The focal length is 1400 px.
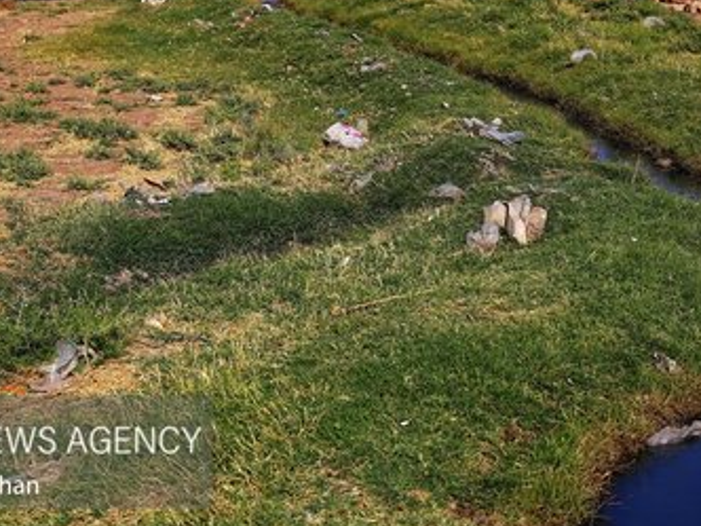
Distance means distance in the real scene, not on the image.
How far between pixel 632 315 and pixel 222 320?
234 cm

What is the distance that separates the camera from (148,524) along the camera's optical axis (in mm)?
5704

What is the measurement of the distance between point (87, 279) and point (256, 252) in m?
1.24

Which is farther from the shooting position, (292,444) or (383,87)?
(383,87)

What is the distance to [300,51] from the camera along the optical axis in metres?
18.8

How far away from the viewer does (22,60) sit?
68.6 ft

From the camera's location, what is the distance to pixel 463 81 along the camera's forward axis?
1610 cm

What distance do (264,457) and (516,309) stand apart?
217 centimetres

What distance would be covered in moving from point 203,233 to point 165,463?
413cm

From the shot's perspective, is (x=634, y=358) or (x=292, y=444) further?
(x=634, y=358)

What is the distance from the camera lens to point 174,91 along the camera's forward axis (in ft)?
56.5

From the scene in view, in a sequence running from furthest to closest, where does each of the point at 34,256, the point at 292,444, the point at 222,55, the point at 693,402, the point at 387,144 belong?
the point at 222,55 → the point at 387,144 → the point at 34,256 → the point at 693,402 → the point at 292,444

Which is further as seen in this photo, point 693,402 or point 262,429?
point 693,402

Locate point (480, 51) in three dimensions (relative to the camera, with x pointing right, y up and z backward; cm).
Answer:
(180, 292, -1924)

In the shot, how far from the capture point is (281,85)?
17.1 meters

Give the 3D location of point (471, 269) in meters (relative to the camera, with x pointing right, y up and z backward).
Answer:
(0.75, -0.04, -8.64)

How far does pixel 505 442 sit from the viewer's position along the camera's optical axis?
6620mm

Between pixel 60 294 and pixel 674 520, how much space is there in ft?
14.0

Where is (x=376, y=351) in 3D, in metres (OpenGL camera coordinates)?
(0.14, -0.45, -7.22)

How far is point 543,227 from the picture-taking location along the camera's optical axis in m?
9.46

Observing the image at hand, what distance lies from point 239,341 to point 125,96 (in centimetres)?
1016

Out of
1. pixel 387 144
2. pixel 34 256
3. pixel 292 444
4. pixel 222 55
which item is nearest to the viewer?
pixel 292 444

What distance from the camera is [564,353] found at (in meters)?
7.45
